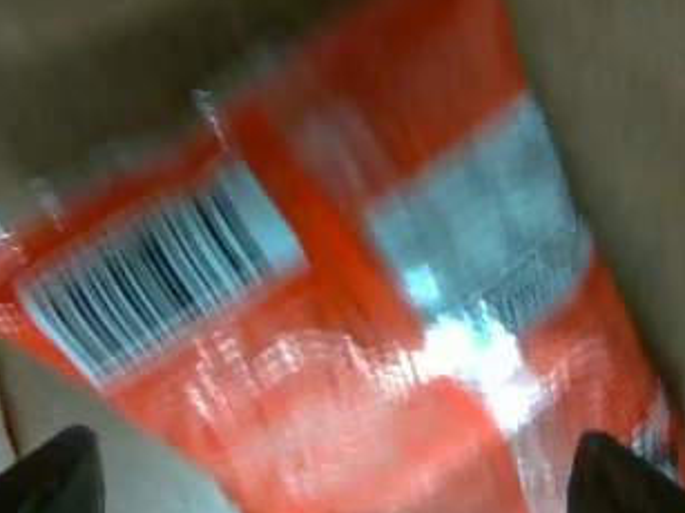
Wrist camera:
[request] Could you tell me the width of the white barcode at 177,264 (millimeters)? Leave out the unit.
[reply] 20
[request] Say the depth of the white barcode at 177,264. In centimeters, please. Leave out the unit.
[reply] 12.1
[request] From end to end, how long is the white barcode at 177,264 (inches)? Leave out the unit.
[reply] 1.7
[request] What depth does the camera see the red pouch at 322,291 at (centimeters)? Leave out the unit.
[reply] 12.6
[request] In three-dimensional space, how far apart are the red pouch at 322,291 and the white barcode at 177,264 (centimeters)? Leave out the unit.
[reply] 2.5
